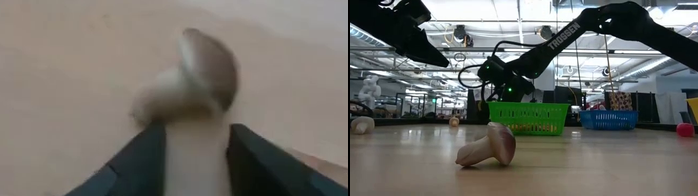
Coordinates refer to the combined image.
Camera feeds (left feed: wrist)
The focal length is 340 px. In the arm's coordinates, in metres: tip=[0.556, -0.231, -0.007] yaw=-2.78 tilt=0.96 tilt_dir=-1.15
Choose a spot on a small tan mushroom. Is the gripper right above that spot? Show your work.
Small tan mushroom: at (191, 81)
Going straight down, the gripper lands at: (201, 136)
Error right in the picture ≈ -0.003 m
Error up in the picture ≈ 0.016 m
Picture right, in the arm's axes = (cos(yaw), sin(yaw)) = (cos(-2.78), sin(-2.78)) = (-0.935, -0.354)
Picture up, in the arm's axes = (-sin(yaw), cos(yaw)) = (0.354, -0.935)
Move = error right × picture right + error up × picture up = -0.003 × (-0.935, -0.354) + 0.016 × (0.354, -0.935) = (0.008, -0.014) m
Target = tip + move = (0.556, -0.231) + (0.008, -0.014) = (0.564, -0.245) m
Length of the move = √(0.008² + (-0.014)²) = 0.016 m
Lined up (within 0.02 m)? 0.016 < 0.02, so yes
